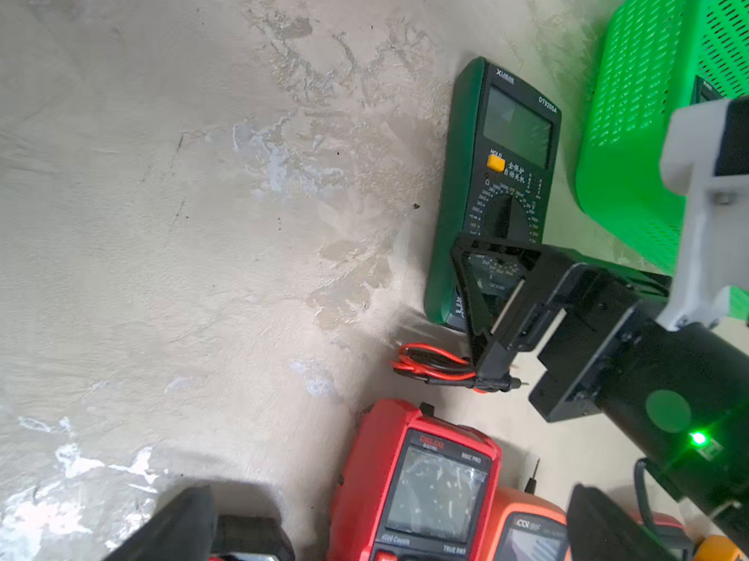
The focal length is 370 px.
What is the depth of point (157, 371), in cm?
17.6
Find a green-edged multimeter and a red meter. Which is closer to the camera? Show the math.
Green-edged multimeter: pixel (505, 119), depth ≈ 25.4 cm
Red meter: pixel (412, 500), depth ≈ 19.2 cm
Compare the depths: 19.2 < 25.4
Closer: red meter
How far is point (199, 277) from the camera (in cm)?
18.5
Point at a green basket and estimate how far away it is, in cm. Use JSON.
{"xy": [735, 26], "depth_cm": 33.8}
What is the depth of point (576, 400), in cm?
17.0
